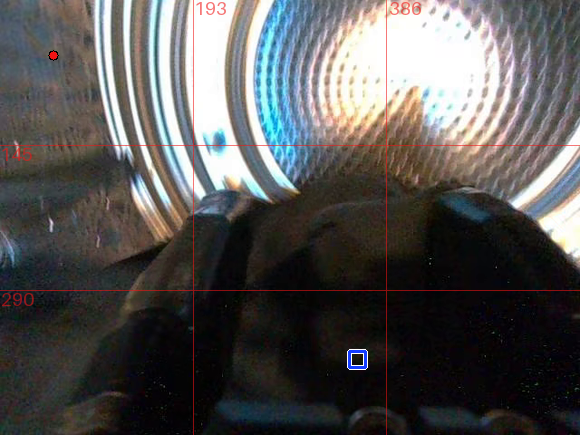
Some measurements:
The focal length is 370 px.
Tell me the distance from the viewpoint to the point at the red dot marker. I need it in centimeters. 35.3 cm.
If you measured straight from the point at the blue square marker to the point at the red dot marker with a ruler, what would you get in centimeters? 40.5 cm.
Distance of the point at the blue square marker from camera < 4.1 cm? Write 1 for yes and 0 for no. 0
